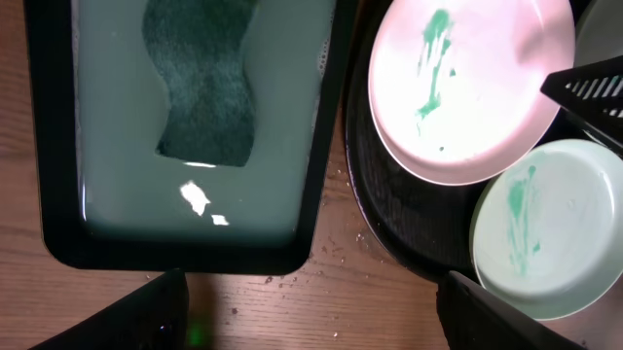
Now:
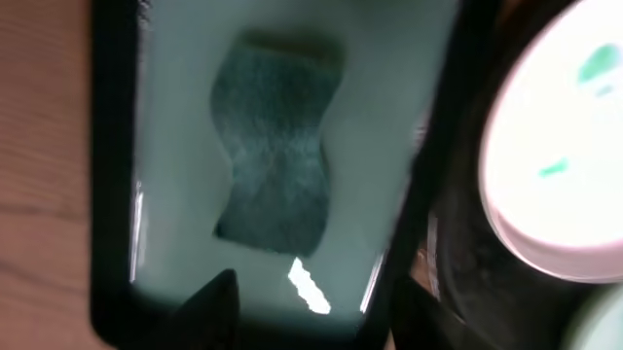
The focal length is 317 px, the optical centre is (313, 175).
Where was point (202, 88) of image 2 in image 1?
[134, 23]
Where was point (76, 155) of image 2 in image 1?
[11, 90]
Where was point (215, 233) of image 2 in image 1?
[158, 152]
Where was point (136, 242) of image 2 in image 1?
[83, 172]
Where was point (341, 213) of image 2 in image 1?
[266, 131]
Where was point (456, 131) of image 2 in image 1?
[351, 57]
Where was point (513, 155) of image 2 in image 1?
[396, 75]
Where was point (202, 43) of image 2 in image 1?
out of view
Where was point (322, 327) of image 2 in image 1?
[261, 235]
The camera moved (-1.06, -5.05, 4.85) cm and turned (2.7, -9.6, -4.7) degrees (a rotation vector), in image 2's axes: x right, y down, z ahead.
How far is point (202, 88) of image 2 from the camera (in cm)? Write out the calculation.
Match in image 1: (134, 23)
Lens distortion: small
Corrected for the turn = (134, 23) rotated by (-2.7, 9.6, 4.7) degrees = (212, 40)
Shift in y = 40 - 88 = -48 px
Pixels from centre = 40 - 175 = -135 px
Depth = (focal length * move down - pixels from centre * move ahead) / shift = (317 * (-5.05) - (-135) * 4.85) / (-48) = (-1600.85 - (-654.75)) / (-48) = -946.1 / (-48) = 19.7 cm
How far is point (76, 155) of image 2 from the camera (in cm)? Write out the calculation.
Match in image 1: (11, 90)
Lens distortion: small
Corrected for the turn = (11, 90) rotated by (-2.7, 9.6, 4.7) degrees = (108, 96)
Shift in y = 96 - 155 = -59 px
Pixels from centre = 96 - 175 = -79 px
Depth = (focal length * move down - pixels from centre * move ahead) / shift = (317 * (-5.05) - (-79) * 4.85) / (-59) = (-1600.85 - (-383.15)) / (-59) = -1217.7 / (-59) = 20.6 cm
